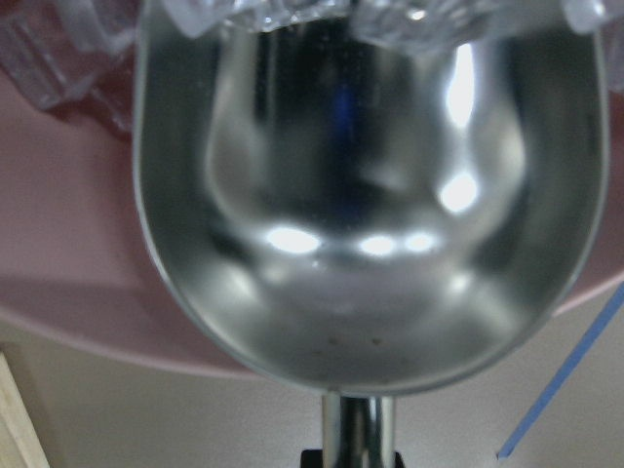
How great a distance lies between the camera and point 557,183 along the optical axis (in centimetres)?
10.6

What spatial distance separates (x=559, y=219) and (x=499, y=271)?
1.8cm

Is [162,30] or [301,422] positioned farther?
[301,422]

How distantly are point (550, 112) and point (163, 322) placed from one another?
104 millimetres

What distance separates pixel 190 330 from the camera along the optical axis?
10.1 centimetres

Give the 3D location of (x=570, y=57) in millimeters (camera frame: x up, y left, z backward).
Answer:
(41, -60, -105)

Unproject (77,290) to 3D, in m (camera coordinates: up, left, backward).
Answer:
(-0.013, 0.053, -0.101)

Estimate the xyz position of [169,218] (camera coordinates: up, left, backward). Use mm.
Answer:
(3, 33, -104)

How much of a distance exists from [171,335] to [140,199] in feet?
0.104

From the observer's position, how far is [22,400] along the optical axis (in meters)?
0.273

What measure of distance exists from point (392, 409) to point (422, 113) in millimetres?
72

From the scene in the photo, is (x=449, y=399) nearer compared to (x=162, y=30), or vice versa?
(x=162, y=30)

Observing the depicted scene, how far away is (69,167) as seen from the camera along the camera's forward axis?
0.116 meters

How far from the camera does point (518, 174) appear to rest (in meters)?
0.108

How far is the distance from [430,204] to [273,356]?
0.168 feet

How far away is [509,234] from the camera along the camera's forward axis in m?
0.106

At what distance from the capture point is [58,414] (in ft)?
0.931

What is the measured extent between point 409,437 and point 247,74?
0.977ft

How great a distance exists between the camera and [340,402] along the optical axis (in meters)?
0.107

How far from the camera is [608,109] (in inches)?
4.38

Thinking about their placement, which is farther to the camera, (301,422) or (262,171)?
(301,422)
